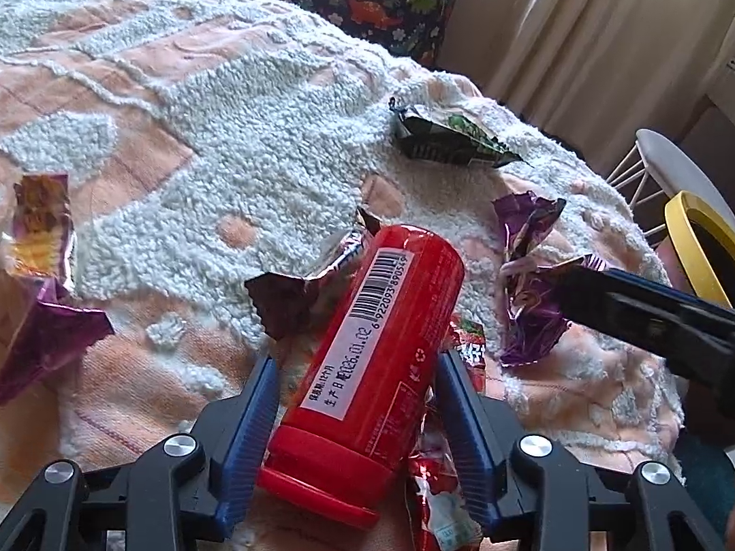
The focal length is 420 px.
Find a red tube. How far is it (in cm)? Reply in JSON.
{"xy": [374, 359], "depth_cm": 10.6}
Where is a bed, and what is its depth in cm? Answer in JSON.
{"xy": [13, 121], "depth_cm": 13.8}
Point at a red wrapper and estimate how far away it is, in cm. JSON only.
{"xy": [442, 530], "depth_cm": 9.0}
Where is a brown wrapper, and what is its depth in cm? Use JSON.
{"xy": [299, 291], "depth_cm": 12.4}
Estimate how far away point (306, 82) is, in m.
0.219
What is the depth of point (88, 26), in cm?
20.7
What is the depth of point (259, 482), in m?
0.090
